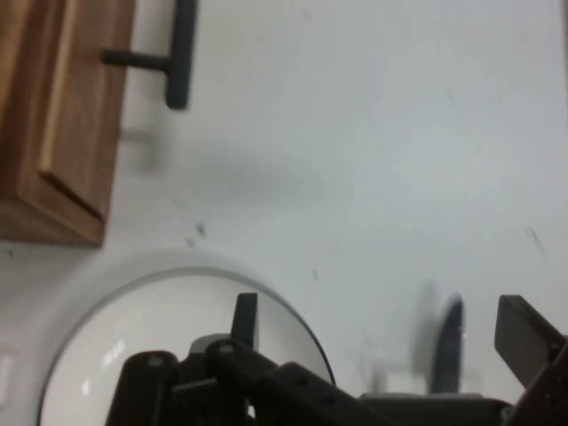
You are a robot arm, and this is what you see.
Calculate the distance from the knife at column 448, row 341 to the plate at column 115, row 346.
Around 222 mm.
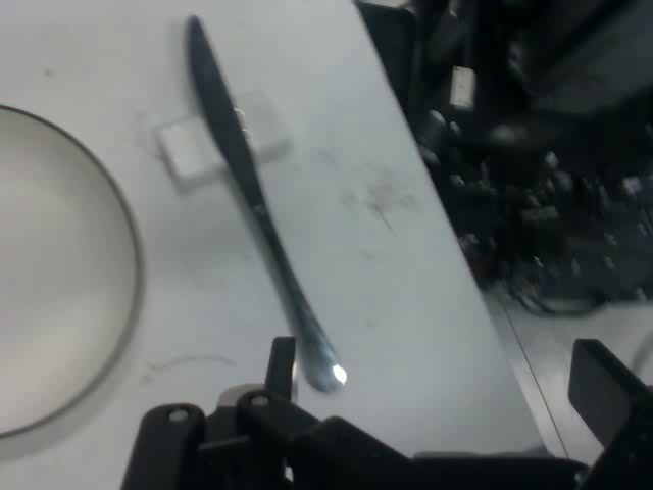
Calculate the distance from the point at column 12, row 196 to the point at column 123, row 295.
Around 87 mm.
